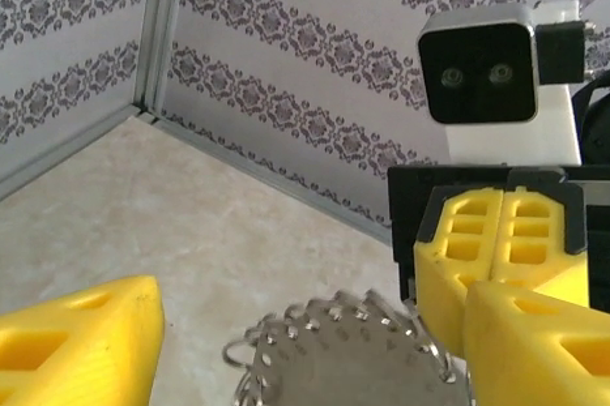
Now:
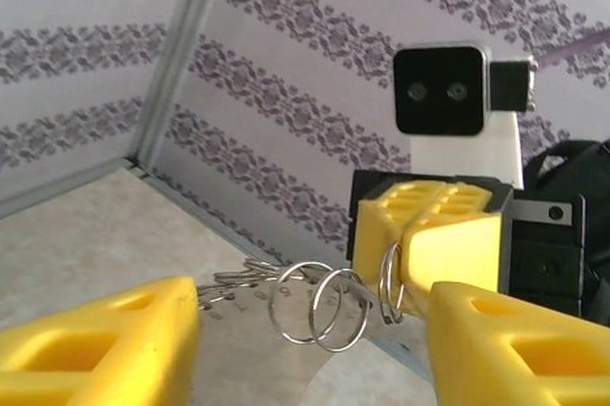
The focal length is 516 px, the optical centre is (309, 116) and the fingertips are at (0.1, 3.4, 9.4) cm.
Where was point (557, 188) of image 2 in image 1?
[608, 127]
